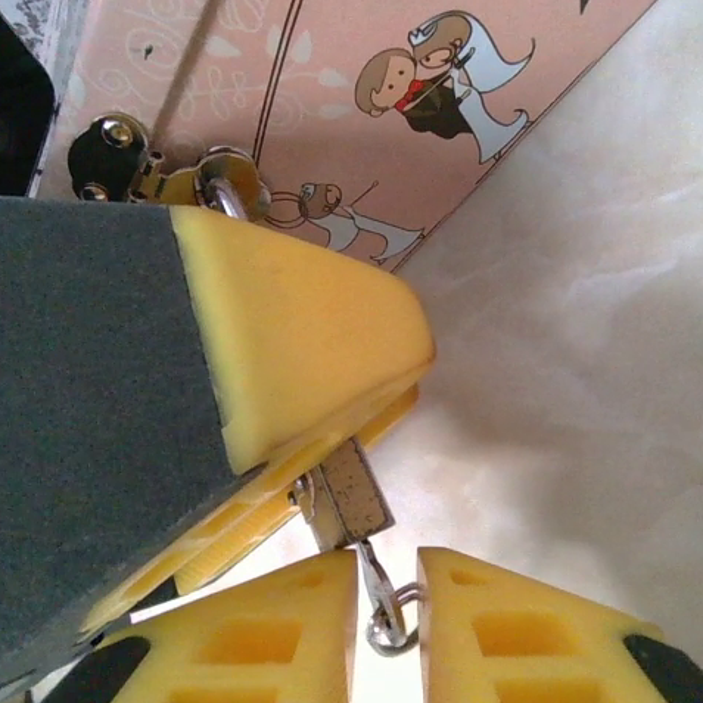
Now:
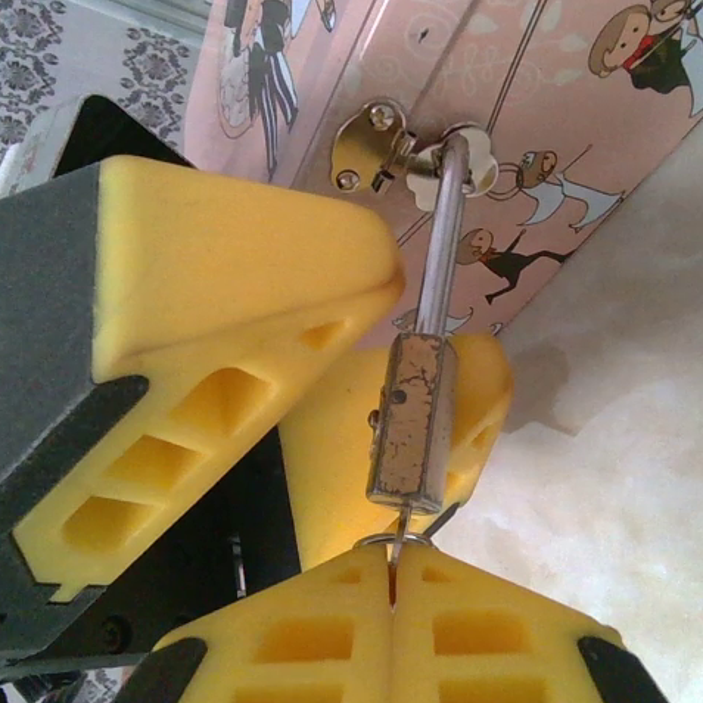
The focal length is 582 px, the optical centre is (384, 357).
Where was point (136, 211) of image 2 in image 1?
moved
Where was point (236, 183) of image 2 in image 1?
moved
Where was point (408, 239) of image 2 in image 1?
hidden
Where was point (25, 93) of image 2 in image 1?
out of view
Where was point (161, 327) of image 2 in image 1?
moved
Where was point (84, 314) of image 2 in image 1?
moved
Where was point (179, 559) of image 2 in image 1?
out of view
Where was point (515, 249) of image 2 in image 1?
hidden
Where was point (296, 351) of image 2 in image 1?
moved
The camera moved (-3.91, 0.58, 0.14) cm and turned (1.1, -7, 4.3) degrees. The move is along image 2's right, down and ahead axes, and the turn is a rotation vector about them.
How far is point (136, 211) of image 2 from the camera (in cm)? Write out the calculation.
Match in image 1: it moved, so can't triangulate
Estimated depth ≈ 6.9 cm
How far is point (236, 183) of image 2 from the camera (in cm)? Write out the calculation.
Match in image 1: it moved, so can't triangulate
Estimated depth ≈ 7.6 cm
